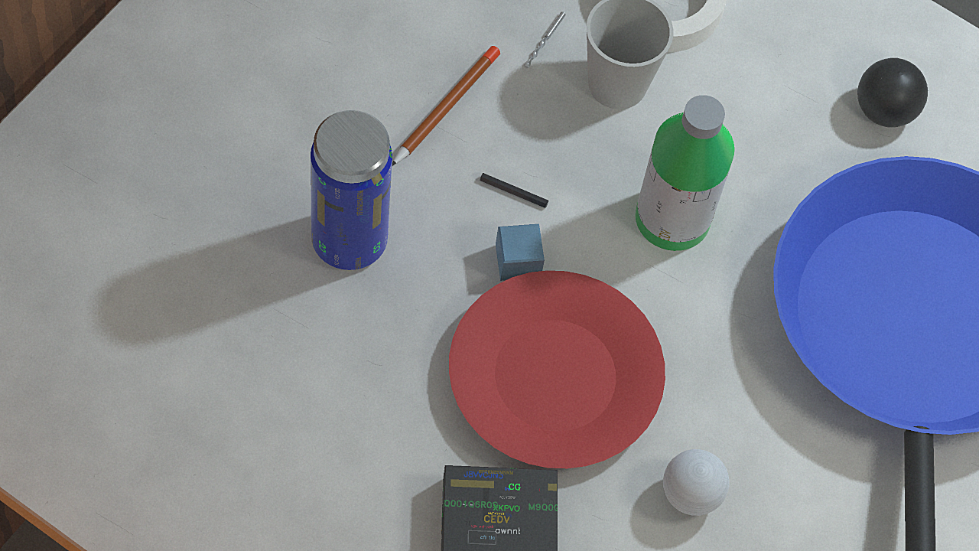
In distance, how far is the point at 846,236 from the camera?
5.608 ft

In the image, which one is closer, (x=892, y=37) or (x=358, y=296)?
(x=358, y=296)

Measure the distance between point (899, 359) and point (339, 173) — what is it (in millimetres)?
467

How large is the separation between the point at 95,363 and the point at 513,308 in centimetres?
32.2

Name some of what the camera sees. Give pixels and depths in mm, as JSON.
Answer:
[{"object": "bottle", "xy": [685, 176], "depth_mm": 1597}, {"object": "pen", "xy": [447, 103], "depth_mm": 1733}]

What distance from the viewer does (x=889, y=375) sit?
1.655 m

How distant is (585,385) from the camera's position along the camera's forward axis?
64.31 inches

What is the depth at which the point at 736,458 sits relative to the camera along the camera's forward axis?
5.311ft

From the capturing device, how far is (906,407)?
1.644 meters

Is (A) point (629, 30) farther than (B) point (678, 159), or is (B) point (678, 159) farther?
(A) point (629, 30)

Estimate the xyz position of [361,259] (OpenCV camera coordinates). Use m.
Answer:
(-0.099, -0.013, 1.650)

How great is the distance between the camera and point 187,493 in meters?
1.575

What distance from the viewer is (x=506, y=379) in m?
1.631

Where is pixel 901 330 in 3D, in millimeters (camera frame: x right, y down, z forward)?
(323, 44, 1674)

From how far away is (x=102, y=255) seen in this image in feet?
5.446

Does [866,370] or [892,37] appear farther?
[892,37]

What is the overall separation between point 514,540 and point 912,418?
13.02 inches

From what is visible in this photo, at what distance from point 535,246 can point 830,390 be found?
0.252m
